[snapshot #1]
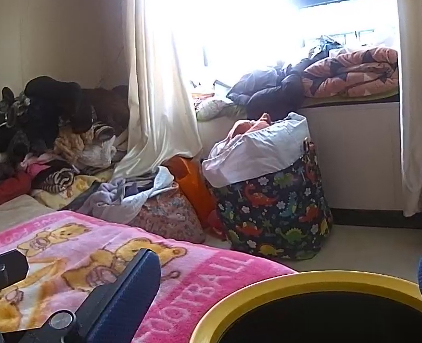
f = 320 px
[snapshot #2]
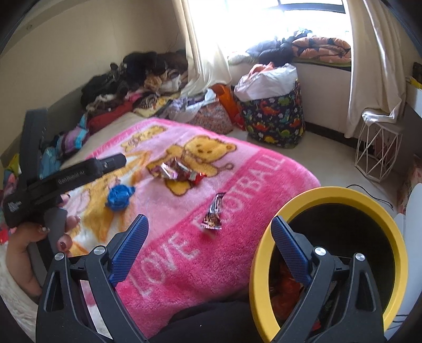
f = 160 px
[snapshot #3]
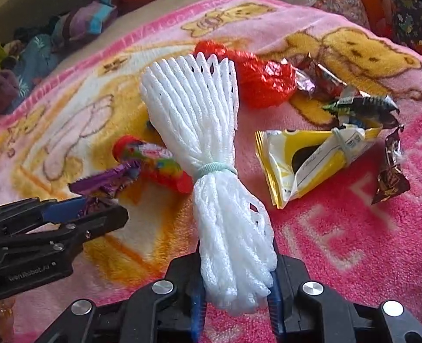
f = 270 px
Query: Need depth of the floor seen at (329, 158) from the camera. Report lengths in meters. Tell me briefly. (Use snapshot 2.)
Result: Somewhere near 0.97 meters.
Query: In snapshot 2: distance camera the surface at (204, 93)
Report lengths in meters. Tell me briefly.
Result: I'd estimate 1.43 meters.
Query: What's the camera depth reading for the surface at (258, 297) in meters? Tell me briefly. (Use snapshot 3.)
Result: The surface at (258, 297) sits about 0.08 meters away.
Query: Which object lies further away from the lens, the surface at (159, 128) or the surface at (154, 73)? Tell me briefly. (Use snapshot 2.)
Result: The surface at (154, 73).
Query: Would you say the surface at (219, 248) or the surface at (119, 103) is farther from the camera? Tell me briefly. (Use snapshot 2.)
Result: The surface at (119, 103), by depth.
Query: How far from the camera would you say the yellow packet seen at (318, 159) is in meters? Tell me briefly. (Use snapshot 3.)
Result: 0.19 meters or so.
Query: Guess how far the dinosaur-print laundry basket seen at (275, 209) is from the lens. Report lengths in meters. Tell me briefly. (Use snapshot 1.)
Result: I'd say 1.30 meters.
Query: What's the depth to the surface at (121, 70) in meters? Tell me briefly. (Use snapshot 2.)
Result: It's about 1.31 meters away.
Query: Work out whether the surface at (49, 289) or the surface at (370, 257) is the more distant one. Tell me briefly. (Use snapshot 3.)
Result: My answer is the surface at (49, 289).
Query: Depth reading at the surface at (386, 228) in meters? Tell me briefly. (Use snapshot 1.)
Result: Maybe 1.41 meters.
